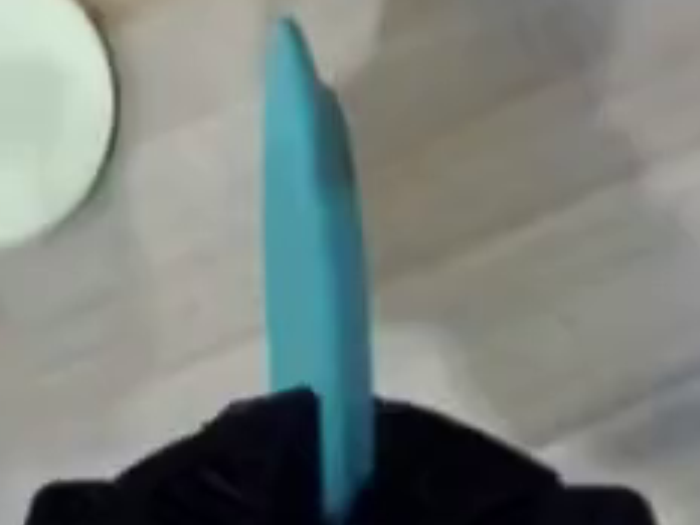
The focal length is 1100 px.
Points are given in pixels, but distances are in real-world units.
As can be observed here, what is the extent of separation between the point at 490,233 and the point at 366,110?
0.071 meters

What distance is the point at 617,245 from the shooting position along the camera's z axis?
1.483ft

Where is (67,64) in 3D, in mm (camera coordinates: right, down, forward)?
(-112, -78, 442)

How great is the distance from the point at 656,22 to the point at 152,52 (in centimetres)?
19.7

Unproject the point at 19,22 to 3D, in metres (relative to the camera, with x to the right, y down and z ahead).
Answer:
(-0.130, -0.094, 0.439)

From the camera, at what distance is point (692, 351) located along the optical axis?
0.458m

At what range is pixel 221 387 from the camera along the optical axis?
46.4cm

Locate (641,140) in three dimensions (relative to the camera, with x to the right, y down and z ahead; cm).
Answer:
(11.5, -4.8, 44.6)

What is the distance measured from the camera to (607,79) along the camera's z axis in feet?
1.452

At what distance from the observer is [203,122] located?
0.448 m

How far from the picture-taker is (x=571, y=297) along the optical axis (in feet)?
1.495

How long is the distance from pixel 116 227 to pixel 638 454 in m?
0.238

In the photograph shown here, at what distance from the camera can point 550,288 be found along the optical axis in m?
0.455

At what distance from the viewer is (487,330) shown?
1.504 ft

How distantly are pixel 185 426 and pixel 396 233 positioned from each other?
0.399 ft

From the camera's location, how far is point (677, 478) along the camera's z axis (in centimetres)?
46.6

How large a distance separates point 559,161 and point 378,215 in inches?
2.97

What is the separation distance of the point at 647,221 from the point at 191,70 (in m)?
0.192
